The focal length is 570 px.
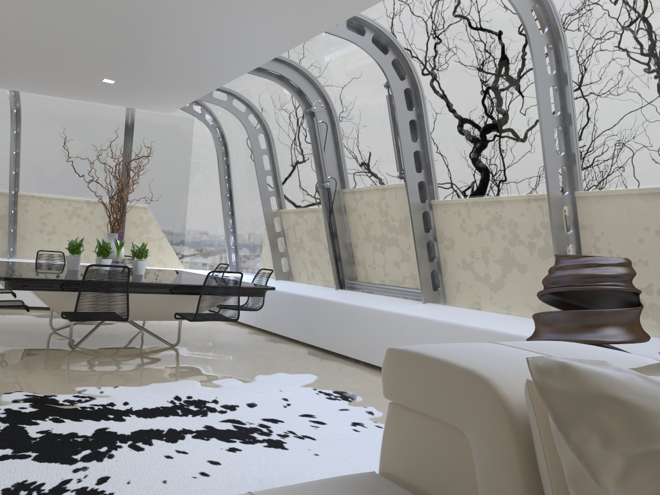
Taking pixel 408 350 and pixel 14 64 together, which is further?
pixel 14 64

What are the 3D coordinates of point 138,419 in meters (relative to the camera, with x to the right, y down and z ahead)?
(-1.19, 1.07, 3.54)

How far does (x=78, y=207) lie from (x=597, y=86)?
7.55 meters

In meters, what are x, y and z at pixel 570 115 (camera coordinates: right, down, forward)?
(1.78, -0.98, 4.23)

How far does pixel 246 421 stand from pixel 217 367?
1.74m

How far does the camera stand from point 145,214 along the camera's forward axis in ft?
30.2

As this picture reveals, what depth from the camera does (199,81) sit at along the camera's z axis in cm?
619

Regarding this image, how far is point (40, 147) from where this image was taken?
853 centimetres

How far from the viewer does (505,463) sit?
137 centimetres

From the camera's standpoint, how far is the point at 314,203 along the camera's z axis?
748cm

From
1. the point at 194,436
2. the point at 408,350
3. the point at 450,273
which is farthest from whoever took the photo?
the point at 450,273

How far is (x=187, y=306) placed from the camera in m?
5.83

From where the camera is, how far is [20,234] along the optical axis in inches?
344

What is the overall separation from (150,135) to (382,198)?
4.51 metres

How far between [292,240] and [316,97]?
2.22 meters

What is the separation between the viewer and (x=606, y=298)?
3.62 meters

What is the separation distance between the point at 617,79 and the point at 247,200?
6152 millimetres

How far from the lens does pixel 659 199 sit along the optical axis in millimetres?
3790

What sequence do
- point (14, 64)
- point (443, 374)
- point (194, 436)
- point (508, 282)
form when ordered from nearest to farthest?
point (443, 374) < point (194, 436) < point (508, 282) < point (14, 64)

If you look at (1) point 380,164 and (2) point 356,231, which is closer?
(1) point 380,164

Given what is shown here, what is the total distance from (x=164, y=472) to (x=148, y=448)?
349 mm

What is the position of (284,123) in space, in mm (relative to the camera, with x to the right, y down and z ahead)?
(-605, -1651, 7604)

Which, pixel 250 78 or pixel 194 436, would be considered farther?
pixel 250 78
